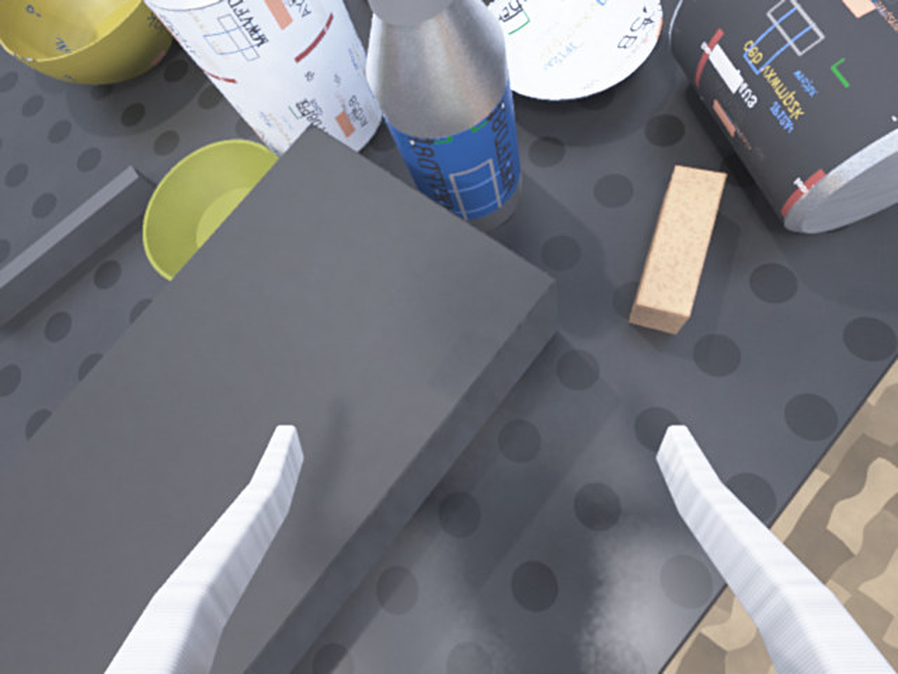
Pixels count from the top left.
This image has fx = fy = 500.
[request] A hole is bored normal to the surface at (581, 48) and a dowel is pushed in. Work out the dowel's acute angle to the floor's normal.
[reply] 0°
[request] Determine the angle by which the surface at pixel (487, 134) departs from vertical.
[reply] 0°
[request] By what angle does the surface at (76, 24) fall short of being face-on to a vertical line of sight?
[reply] 45°
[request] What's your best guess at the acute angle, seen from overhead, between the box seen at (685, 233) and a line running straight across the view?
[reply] 70°
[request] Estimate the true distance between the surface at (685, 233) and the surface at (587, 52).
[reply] 127 mm
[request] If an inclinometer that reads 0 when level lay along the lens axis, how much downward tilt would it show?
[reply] 69°
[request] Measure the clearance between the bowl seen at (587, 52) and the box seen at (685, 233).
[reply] 54 mm
